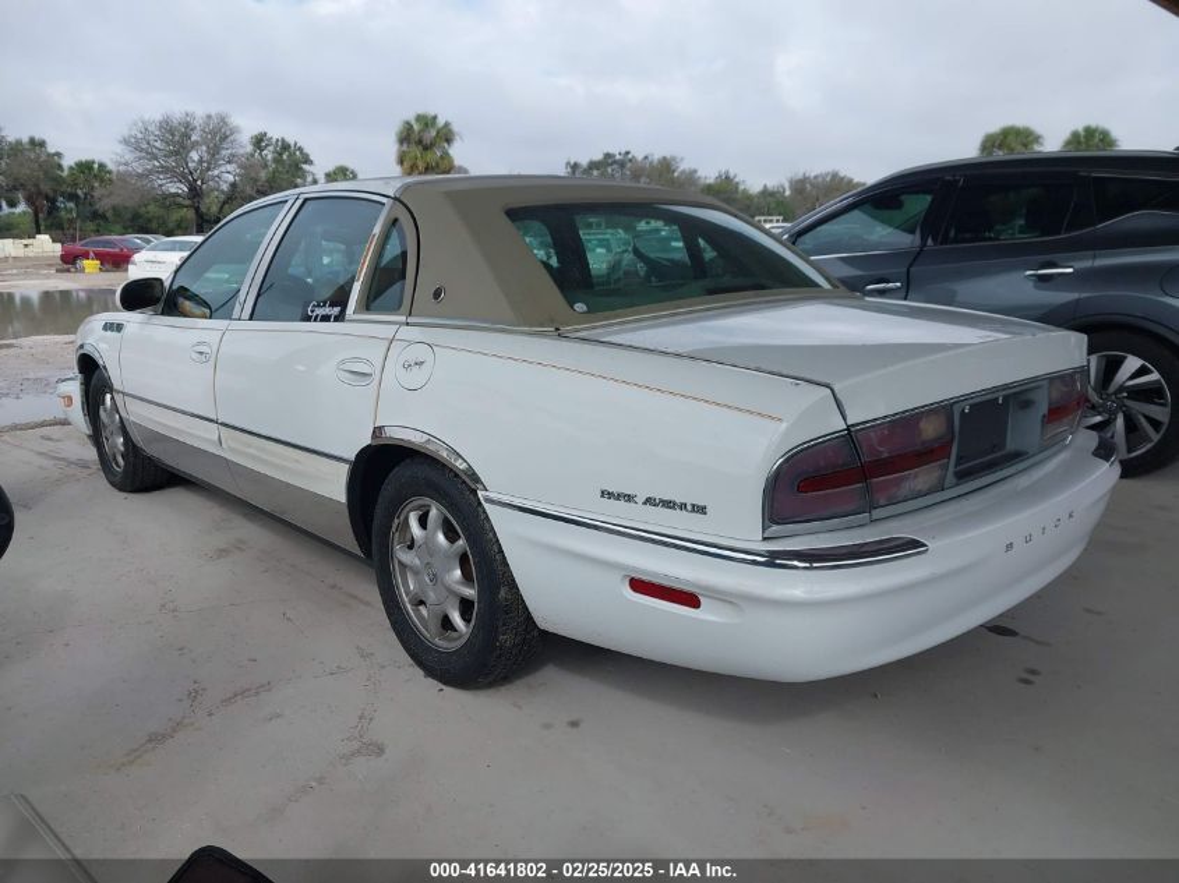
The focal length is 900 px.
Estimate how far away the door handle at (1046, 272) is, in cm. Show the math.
Opposite edges: (1025, 276), (1074, 270)
Real size ~ 25.1 cm
Size in the image = sqrt((1074 - 1025)**2 + (276 - 270)**2) = 49 px
Distance from the camera = focal length * real size / size in the image = 900 * 25.1 / 49 = 461.0 cm
